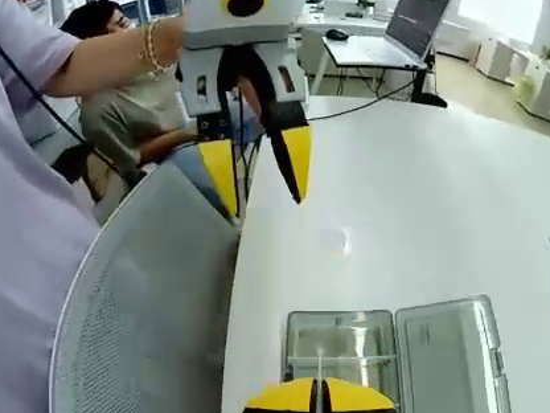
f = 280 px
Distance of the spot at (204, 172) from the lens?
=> 0.912 m from the camera.
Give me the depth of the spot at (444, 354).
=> Roughly 0.224 m.
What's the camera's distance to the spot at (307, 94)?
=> Roughly 0.191 m from the viewpoint.
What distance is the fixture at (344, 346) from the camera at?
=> Close to 0.264 m.
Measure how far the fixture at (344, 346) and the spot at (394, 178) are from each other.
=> They're about 0.338 m apart.
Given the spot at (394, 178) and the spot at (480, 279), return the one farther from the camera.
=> The spot at (394, 178) is deeper.
